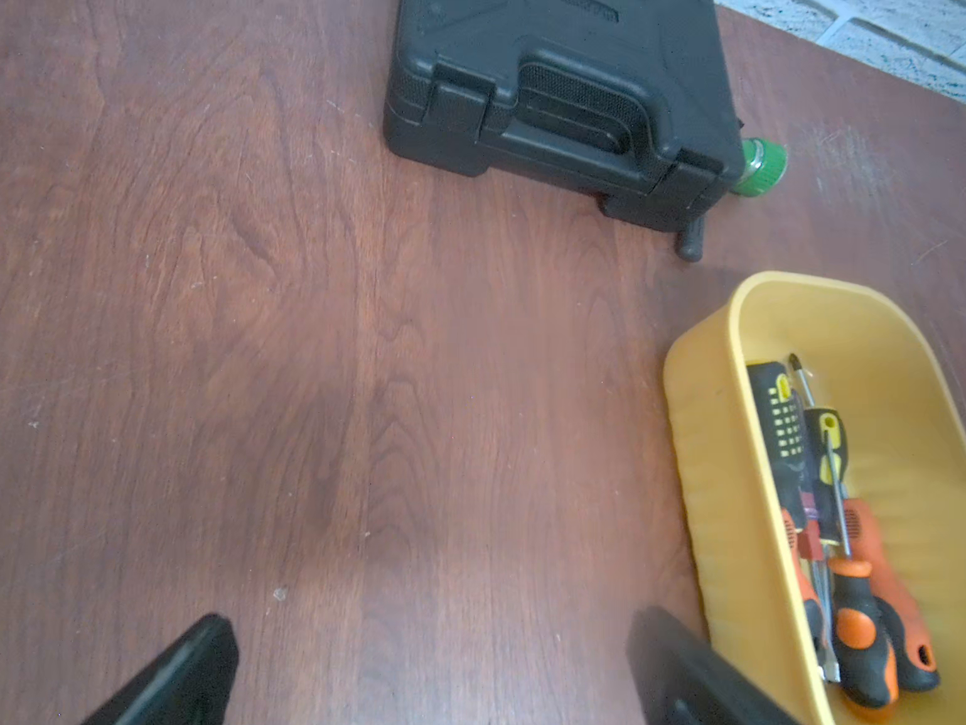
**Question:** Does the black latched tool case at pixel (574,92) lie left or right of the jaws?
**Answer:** Right, I think.

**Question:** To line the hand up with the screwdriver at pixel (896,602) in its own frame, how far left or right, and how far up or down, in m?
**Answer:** It's 0.269 m right and 0.130 m down.

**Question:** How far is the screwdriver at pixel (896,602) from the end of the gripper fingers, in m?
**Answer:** 0.316 m away.

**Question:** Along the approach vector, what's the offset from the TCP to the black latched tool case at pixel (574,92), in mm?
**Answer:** Estimated 245 mm.

